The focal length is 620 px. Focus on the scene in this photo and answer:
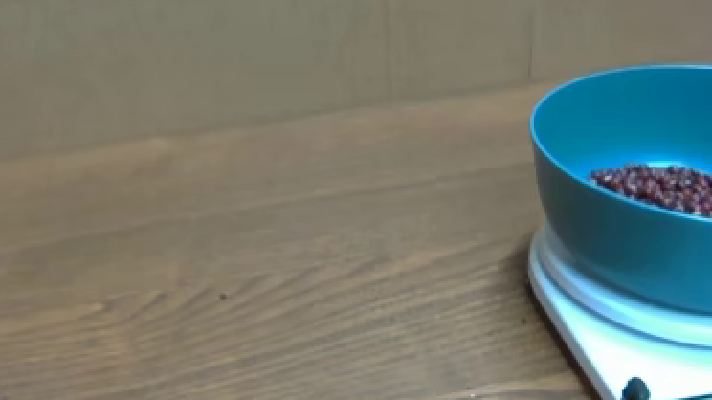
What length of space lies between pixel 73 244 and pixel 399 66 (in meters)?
0.343

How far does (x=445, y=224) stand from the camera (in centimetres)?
43.3

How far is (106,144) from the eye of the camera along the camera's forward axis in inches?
23.15

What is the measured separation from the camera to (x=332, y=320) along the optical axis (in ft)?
1.166

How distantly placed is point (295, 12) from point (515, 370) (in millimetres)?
385

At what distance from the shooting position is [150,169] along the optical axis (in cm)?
53.4

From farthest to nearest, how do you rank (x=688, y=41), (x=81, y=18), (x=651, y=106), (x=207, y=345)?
(x=688, y=41) → (x=81, y=18) → (x=651, y=106) → (x=207, y=345)

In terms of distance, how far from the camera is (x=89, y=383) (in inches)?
12.70

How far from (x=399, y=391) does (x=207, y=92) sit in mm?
378

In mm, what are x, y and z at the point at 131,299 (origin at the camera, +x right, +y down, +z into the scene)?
(-142, 63, 382)

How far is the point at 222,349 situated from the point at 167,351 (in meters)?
0.032

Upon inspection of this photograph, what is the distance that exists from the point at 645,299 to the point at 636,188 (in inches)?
2.98

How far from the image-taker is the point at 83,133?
580mm

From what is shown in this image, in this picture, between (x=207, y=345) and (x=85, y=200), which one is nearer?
(x=207, y=345)

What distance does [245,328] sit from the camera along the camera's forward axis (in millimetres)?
354

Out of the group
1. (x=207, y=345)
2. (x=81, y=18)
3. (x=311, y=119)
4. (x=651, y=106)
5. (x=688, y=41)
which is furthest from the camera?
(x=688, y=41)

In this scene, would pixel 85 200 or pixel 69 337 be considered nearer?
pixel 69 337

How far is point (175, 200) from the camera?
1.598 ft

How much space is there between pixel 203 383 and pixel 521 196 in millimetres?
262

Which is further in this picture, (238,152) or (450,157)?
(238,152)

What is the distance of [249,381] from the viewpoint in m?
0.319

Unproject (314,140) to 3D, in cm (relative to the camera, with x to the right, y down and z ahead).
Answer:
(-3.8, -5.3, 56.1)

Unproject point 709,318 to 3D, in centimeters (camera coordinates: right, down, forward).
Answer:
(15.8, 5.3, 28.7)
